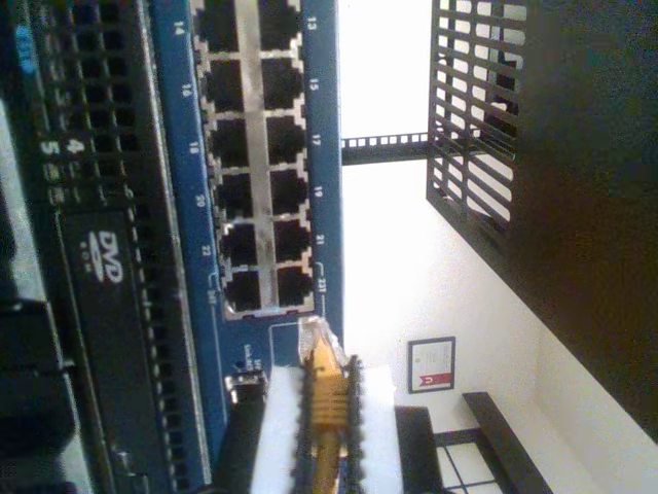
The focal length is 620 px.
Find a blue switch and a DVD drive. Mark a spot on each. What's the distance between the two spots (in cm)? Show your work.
Blue switch: pixel (327, 154), depth ≈ 16.3 cm
DVD drive: pixel (104, 308), depth ≈ 15.7 cm
Offset in the image plane ≈ 6.8 cm
Depth offset = 16.3 - 15.7 = 0.6 cm
Total distance = √(offset in the image plane² + depth offset²) = √(6.8² + 0.6²) = 6.8 cm
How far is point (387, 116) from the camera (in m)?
2.063
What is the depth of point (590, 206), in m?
0.322
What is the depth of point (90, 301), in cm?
15.5
